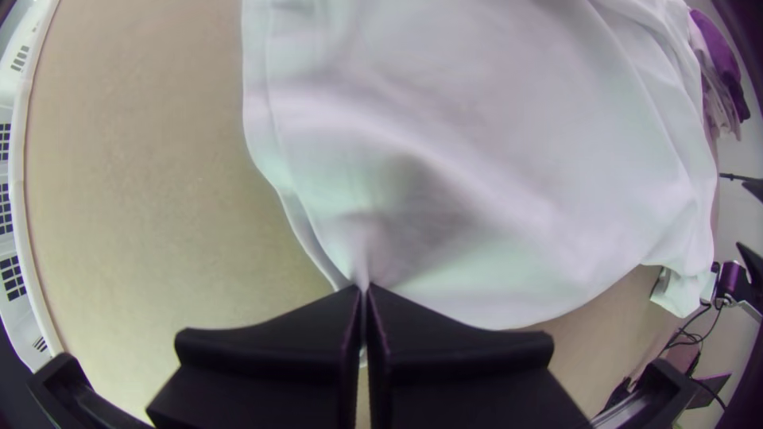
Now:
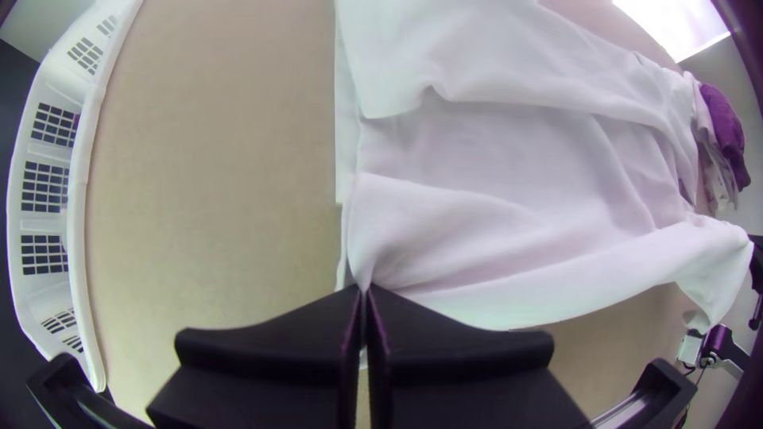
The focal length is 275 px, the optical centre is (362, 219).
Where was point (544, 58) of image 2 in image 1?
out of view
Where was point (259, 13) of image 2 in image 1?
out of view
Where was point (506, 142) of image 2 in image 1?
[481, 15]
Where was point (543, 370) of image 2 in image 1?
on the gripper
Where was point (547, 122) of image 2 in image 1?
out of view
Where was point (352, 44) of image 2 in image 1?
out of view
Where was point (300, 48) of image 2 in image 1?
out of view
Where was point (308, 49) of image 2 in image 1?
out of view
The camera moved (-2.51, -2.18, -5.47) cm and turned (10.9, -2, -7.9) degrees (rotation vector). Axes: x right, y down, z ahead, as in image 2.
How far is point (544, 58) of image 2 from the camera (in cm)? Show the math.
In image 1: out of view, so can't triangulate
Depth by eye ≈ 17.7 cm
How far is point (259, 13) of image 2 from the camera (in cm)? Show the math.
In image 1: out of view, so can't triangulate
Depth by eye ≈ 17.5 cm
